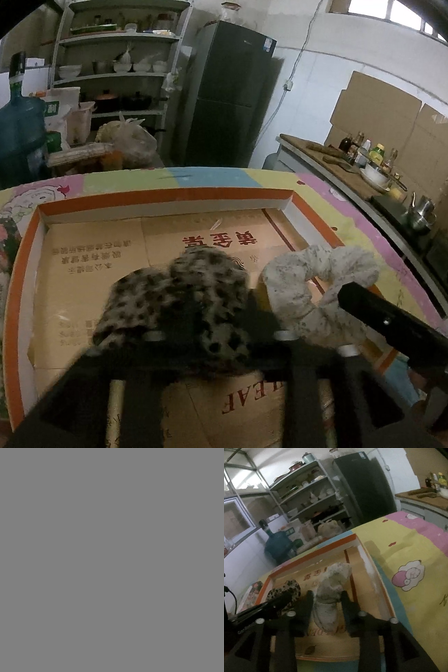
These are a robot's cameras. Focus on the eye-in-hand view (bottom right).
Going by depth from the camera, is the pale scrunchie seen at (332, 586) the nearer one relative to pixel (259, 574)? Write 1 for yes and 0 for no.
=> 1
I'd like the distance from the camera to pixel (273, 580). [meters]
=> around 0.303 m
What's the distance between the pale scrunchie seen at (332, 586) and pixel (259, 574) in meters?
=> around 0.887 m
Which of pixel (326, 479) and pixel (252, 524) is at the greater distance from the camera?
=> pixel (326, 479)
